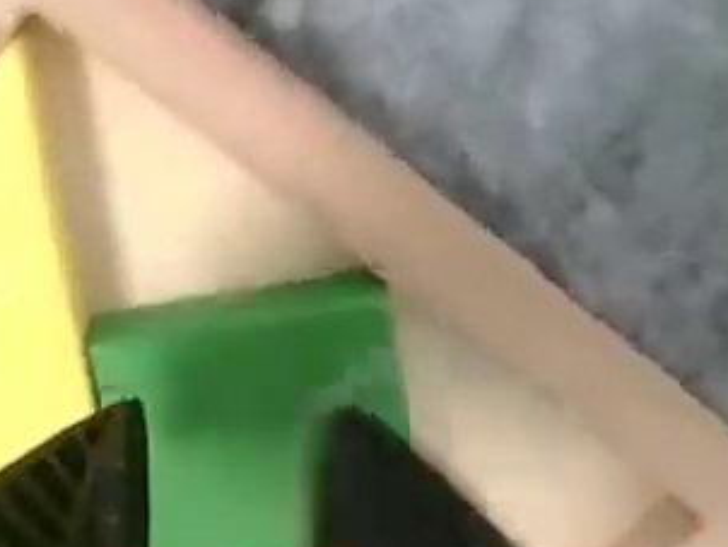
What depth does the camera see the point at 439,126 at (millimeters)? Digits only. 125
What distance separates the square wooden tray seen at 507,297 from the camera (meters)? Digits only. 0.13
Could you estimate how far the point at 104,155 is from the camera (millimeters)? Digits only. 118
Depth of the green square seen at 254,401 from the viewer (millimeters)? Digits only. 127
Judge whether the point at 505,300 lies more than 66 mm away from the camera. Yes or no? yes
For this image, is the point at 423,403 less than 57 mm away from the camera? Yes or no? no
